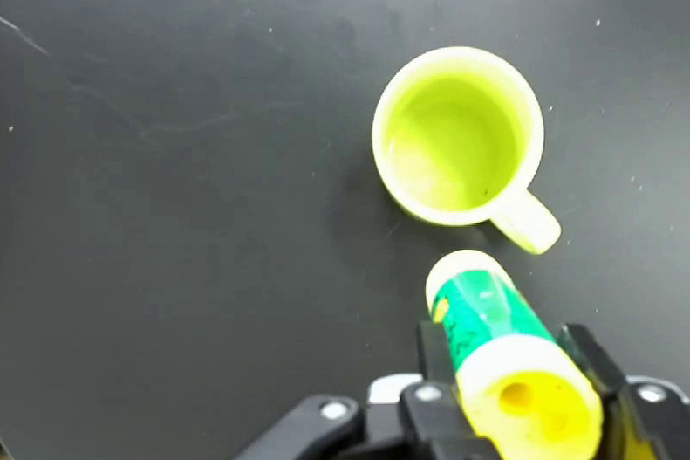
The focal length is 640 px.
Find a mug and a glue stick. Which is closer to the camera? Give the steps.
Mug: pixel (459, 113), depth ~ 39.7 cm
Glue stick: pixel (529, 396), depth ~ 14.6 cm
Comparison: 14.6 < 39.7
Answer: glue stick
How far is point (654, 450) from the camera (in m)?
0.10
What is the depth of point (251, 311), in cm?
42.9
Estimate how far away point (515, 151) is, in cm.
35.6
